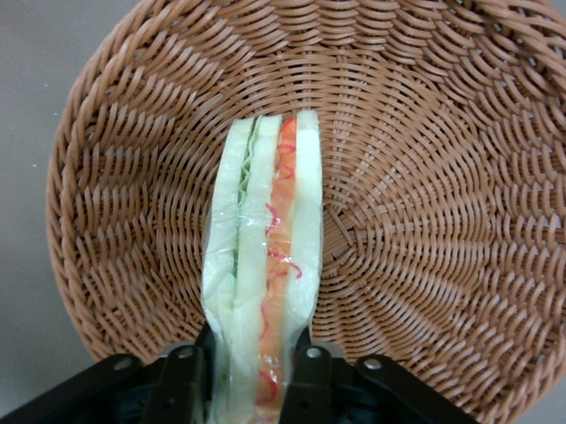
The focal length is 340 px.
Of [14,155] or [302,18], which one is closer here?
[302,18]

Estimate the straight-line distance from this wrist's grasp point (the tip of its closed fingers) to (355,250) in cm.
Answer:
8.5

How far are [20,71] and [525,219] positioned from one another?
317 millimetres

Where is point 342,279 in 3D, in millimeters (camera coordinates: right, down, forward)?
(37, 41, 223)

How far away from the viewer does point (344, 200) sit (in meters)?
0.21

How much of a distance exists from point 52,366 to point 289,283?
24.4 cm

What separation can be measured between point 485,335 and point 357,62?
0.18 m

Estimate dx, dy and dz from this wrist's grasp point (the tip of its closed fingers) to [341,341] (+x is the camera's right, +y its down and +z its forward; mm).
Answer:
(51, 33, 71)

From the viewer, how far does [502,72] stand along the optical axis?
16.5cm

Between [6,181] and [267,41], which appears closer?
[267,41]

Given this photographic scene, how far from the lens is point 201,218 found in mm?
218

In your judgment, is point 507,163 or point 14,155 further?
point 14,155

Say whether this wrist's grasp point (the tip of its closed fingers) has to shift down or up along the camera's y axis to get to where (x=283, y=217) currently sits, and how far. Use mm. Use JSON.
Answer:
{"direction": "up", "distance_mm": 52}

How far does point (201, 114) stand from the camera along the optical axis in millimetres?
203

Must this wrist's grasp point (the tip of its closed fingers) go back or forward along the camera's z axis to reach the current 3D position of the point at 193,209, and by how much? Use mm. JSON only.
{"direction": "forward", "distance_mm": 55}

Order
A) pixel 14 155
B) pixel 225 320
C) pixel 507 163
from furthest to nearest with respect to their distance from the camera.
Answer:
pixel 14 155, pixel 507 163, pixel 225 320

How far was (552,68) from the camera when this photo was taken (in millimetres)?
147

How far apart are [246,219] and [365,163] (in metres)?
0.09

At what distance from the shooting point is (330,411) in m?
0.08

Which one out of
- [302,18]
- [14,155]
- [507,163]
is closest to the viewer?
[302,18]

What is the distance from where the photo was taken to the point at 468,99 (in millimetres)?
189

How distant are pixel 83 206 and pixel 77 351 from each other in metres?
0.14

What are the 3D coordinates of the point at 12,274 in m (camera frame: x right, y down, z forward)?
(-0.199, 0.042, 0.249)

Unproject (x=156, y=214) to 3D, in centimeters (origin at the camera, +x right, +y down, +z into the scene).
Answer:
(-8.3, -0.2, 22.0)

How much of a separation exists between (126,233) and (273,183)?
0.367 ft

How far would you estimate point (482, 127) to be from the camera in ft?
0.64

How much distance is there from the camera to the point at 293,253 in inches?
5.52
